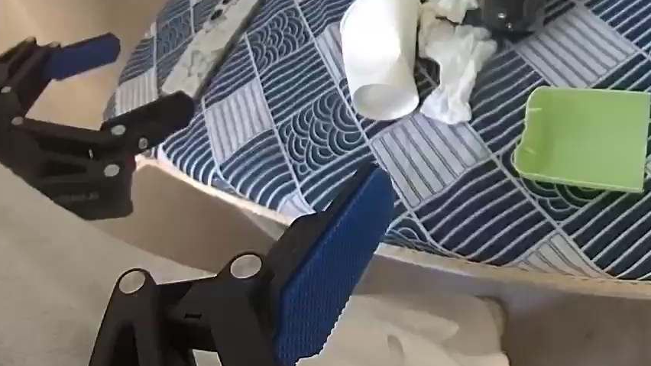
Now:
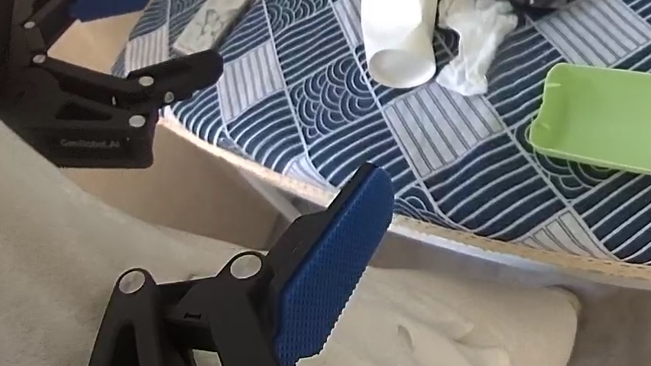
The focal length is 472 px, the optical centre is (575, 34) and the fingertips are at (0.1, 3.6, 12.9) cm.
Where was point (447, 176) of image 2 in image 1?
[437, 206]
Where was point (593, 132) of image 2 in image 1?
[577, 154]
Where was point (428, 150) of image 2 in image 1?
[416, 180]
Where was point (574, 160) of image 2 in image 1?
[560, 182]
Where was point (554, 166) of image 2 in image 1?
[541, 189]
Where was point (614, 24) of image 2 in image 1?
[593, 43]
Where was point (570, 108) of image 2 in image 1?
[553, 131]
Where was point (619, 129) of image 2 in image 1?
[602, 149]
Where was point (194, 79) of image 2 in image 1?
[163, 126]
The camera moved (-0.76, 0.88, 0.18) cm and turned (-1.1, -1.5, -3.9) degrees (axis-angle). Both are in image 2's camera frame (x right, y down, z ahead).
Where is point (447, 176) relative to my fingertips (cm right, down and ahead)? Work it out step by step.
Same point in image 1: (437, 206)
Lens distortion: too large to triangulate
Estimated depth: about 30.8 cm
Right of the camera: about -8.9 cm
Down from the camera: about 9.9 cm
From the fingertips = (right, down, depth) - fingertips = (-8.9, 9.9, 30.8) - (0.1, 3.6, 12.9) = (-9.0, 6.3, 17.9) cm
Between the fingers? no
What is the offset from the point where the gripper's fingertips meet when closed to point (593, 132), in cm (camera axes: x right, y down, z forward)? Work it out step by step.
Same point in image 1: (577, 154)
Lens distortion: small
Without the rotation = (577, 154) rotated by (1.1, 1.5, 3.9) degrees = (581, 145)
Parallax in y = 145 - 132 = 13 px
Pixels from centre = 145 - 34 = 111 px
Depth = (focal length * move down - pixels from centre * move ahead) / parallax = (472 * 0.88 - 111 * 0.18) / 13 = (415.36 - 19.98) / 13 = 395.38 / 13 = 30.4 cm
Right of the camera = (x - centre x) * depth / focal length = (593 - 575) * 30.4 / 472 = 1.2 cm
Down from the camera = (y - centre y) * depth / focal length = (132 - 34) * 30.4 / 472 = 6.3 cm
From the fingertips = (right, down, depth) - fingertips = (1.2, 6.3, 30.4) - (0.1, 3.6, 12.9) = (1.1, 2.7, 17.5) cm
Between the fingers? no
